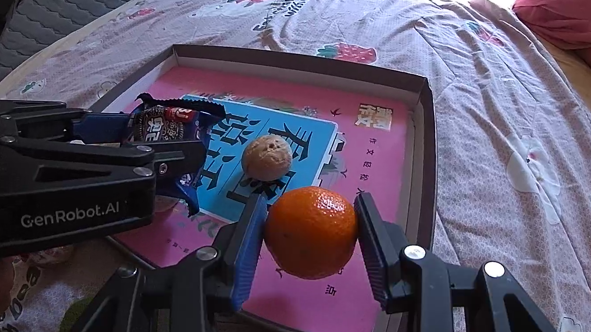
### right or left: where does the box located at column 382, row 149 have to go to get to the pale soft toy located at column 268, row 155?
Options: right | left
left

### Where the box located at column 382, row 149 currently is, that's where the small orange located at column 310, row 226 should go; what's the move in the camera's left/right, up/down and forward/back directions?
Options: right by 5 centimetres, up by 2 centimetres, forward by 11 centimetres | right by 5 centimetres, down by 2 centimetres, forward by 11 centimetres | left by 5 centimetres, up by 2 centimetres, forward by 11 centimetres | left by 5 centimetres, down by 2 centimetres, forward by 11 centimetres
right by 5 centimetres, up by 2 centimetres, forward by 11 centimetres

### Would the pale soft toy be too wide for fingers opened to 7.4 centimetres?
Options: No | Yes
No

